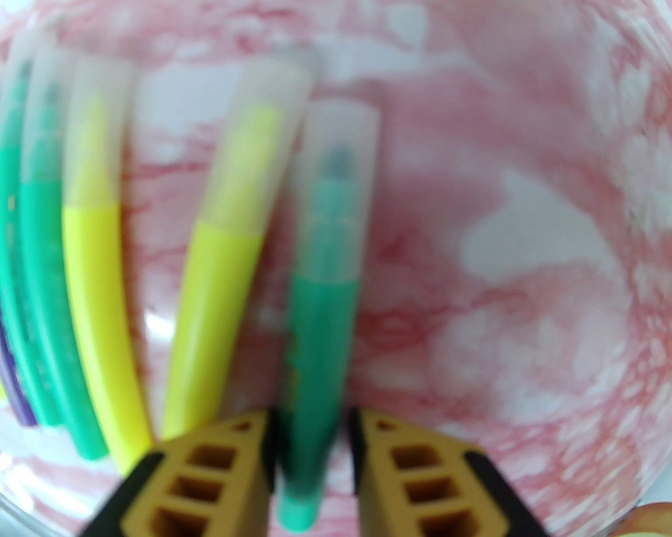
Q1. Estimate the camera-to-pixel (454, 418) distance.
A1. I'd estimate 9.4 cm.

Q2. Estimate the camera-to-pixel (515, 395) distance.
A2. I'd estimate 9.3 cm.

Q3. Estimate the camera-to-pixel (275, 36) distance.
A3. I'd estimate 6.9 cm.

